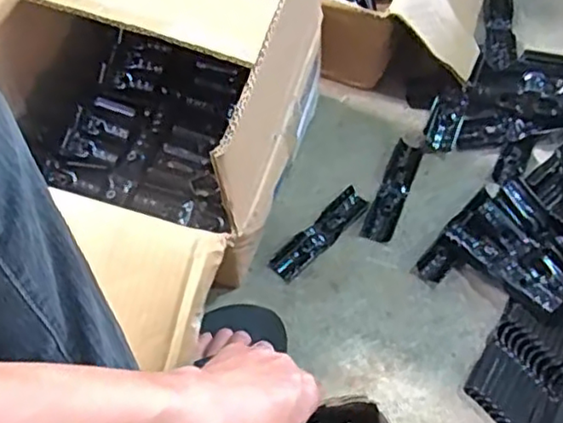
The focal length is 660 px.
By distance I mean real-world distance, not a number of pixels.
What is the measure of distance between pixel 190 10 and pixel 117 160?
0.182 m

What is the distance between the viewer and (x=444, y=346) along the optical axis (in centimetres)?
67.3

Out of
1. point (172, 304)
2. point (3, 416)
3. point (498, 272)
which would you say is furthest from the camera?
point (498, 272)

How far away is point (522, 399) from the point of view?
620 mm

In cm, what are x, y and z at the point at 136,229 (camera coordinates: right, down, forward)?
(-12.7, 1.6, 57.5)

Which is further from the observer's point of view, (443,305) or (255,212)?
(443,305)

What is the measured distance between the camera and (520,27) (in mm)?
847

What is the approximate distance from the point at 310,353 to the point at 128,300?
0.660 ft

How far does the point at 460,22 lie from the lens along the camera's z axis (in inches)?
29.94

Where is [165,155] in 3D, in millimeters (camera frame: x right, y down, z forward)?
(-130, -63, 738)

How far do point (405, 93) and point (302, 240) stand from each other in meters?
0.231

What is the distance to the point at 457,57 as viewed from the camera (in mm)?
748

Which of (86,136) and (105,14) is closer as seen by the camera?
(105,14)

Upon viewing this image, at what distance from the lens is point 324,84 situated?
2.643 ft

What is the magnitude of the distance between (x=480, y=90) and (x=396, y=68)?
0.327ft

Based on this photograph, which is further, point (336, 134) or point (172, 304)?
point (336, 134)

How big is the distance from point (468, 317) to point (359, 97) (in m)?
0.293

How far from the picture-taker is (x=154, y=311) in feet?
1.882

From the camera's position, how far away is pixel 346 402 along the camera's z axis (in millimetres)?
552

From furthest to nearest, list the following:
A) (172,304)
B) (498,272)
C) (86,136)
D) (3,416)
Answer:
(86,136) > (498,272) > (172,304) > (3,416)

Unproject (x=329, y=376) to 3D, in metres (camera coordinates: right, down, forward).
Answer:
(0.048, 0.165, 0.660)

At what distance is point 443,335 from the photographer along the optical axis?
0.678 m

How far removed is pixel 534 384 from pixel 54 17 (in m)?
0.626
